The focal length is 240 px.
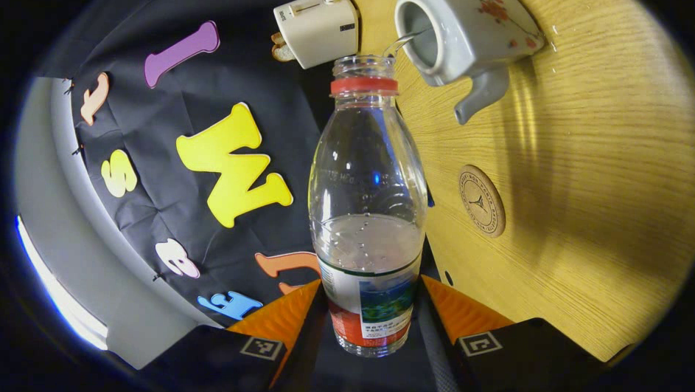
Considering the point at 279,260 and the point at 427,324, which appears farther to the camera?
the point at 279,260

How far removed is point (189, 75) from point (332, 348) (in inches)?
50.04

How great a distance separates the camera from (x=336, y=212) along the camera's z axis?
0.10 meters

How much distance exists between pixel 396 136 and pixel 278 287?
34.97 inches

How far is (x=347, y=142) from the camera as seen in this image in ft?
0.30

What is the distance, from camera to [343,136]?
3.59 inches

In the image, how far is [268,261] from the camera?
2.543ft

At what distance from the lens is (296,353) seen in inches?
2.66

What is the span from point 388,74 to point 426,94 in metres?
0.24

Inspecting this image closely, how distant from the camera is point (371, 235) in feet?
0.31

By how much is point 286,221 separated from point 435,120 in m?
0.55

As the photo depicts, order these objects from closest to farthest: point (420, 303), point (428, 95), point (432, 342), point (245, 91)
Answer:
point (432, 342) → point (420, 303) → point (428, 95) → point (245, 91)

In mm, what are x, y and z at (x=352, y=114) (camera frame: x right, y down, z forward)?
(2, -37, 91)

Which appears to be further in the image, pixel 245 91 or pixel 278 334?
pixel 245 91

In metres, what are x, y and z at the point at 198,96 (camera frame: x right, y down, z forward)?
(-0.475, -0.335, 0.561)

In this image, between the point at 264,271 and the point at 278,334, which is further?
the point at 264,271

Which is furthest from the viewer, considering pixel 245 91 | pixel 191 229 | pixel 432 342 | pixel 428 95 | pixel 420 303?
pixel 191 229

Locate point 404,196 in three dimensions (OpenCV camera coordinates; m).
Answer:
(0.023, 0.000, 0.092)

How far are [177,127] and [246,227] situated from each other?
1.471ft

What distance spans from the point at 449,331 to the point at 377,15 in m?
0.45

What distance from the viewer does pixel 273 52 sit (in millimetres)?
435

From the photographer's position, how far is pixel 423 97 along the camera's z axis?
296 millimetres

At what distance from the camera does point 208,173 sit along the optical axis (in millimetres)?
640
